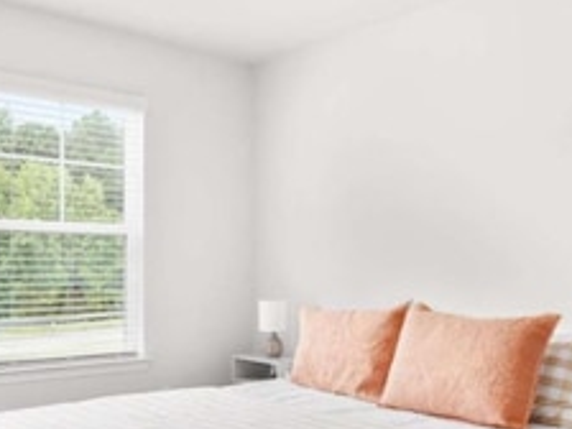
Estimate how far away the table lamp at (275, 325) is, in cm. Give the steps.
Opposite edges: (272, 299), (274, 359)
Actual size ~ 36.2 cm
Size in the image = sqrt((274 - 272)**2 + (359 - 299)**2) = 60 px
Focal length ~ 730 px
Distance = focal length * actual size / size in the image = 730 * 36.2 / 60 = 440.4 cm
